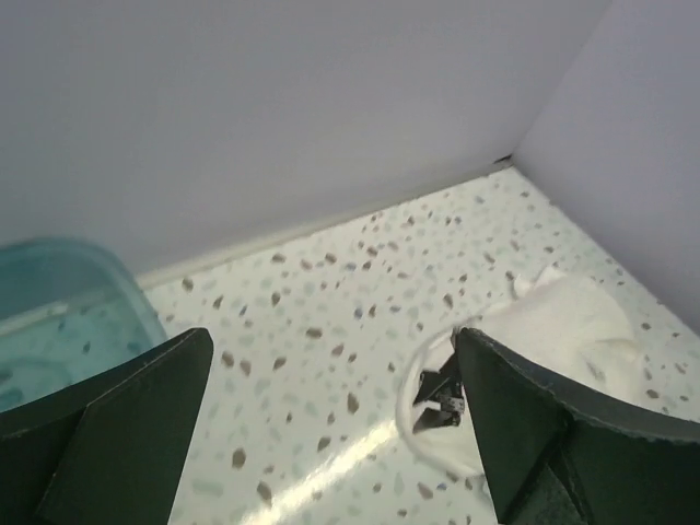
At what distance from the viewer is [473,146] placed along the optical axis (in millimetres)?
823

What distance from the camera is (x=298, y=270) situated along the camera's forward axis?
610 mm

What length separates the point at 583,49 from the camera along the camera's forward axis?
79.1 centimetres

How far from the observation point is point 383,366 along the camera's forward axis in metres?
0.549

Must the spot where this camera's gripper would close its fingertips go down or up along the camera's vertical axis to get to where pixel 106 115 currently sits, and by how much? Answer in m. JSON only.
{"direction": "up", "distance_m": 0.158}

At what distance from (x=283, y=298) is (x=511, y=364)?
0.490m

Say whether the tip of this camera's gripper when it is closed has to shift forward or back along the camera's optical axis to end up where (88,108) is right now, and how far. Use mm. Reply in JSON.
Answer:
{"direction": "forward", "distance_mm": 213}

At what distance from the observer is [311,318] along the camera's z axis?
566 millimetres

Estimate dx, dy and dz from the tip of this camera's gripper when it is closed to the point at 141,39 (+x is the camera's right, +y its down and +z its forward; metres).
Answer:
(-0.168, -0.209, 0.197)

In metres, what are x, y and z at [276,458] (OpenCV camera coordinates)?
(-0.086, 0.204, 0.449)

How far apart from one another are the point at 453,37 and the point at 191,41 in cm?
34.7

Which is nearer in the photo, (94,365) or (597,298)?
(94,365)

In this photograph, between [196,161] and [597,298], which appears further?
[597,298]

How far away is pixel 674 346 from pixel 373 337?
0.536 m

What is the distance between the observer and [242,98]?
1.453 ft

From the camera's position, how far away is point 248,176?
53.5cm

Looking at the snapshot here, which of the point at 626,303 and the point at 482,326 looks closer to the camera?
the point at 482,326

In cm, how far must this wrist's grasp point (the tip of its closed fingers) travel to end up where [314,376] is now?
38.7

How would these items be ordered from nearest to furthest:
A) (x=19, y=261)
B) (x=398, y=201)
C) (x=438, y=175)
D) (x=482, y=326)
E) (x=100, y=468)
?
(x=100, y=468)
(x=19, y=261)
(x=482, y=326)
(x=398, y=201)
(x=438, y=175)

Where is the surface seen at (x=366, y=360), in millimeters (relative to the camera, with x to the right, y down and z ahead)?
(13, 121, 548)

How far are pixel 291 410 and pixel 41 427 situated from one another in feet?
1.442

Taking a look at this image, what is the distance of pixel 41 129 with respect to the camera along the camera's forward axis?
0.352 m

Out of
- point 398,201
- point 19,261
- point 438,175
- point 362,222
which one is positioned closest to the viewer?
point 19,261

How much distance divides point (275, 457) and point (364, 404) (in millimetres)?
120

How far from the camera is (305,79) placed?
1.544ft

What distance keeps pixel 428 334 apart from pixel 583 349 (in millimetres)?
259

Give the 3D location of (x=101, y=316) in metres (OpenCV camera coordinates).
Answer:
(-0.297, 0.059, 0.490)
